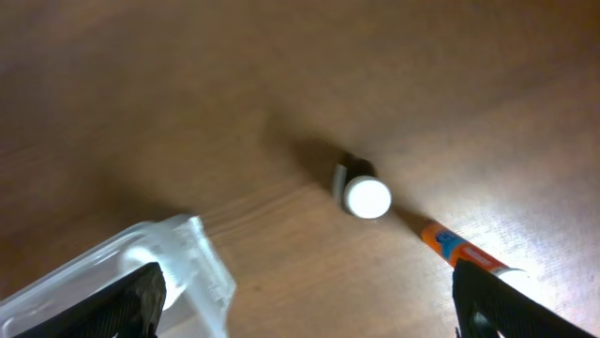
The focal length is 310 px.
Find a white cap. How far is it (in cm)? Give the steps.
Pixel: (367, 193)
Endpoints: (344, 197), (391, 197)
Size in pixels = 391 - 344 = 47 px
Actual size ≈ 3.5 cm
Depth = focal length · actual size / size in pixels = 310 · 3.5 / 47 = 23.1 cm
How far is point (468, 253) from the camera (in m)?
0.252
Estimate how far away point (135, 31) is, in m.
0.334
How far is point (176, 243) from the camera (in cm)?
26.2
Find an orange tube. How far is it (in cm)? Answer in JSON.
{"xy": [448, 244], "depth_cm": 28.1}
